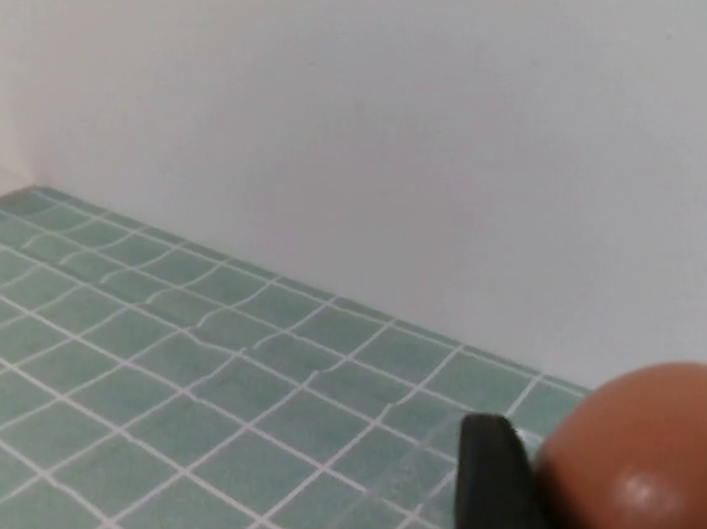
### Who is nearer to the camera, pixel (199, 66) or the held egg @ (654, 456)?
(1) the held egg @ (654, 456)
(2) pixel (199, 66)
(1) the held egg @ (654, 456)

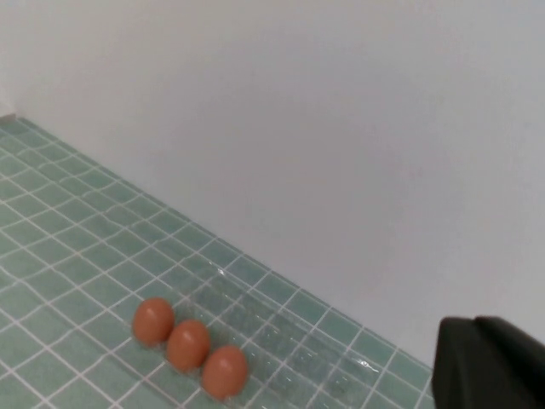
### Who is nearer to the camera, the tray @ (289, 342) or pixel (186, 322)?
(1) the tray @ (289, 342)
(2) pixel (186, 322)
(2) pixel (186, 322)

